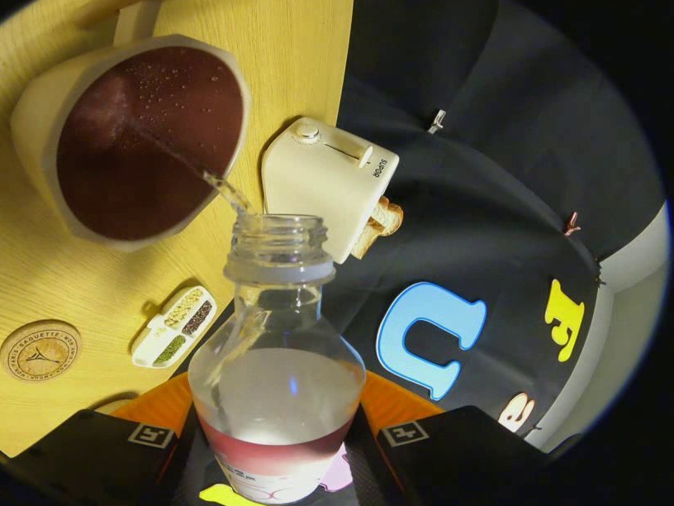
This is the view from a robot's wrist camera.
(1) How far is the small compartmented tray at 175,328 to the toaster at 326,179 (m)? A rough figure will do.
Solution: Just about 0.30 m.
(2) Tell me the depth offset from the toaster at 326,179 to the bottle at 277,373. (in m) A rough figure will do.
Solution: About -0.25 m.
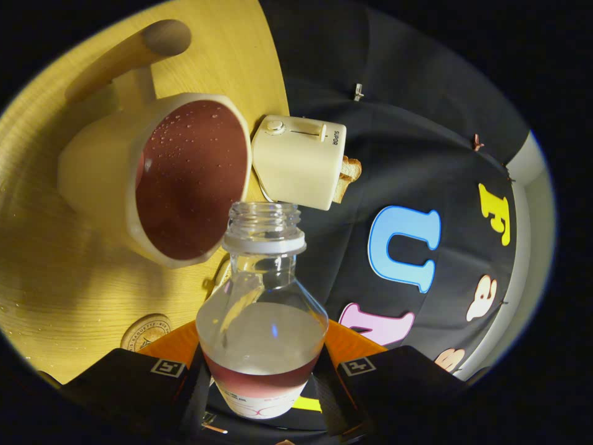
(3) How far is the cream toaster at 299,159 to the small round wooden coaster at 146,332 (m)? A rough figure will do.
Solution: Just about 0.38 m.
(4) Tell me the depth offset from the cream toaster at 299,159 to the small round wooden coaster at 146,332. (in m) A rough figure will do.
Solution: About -0.17 m.
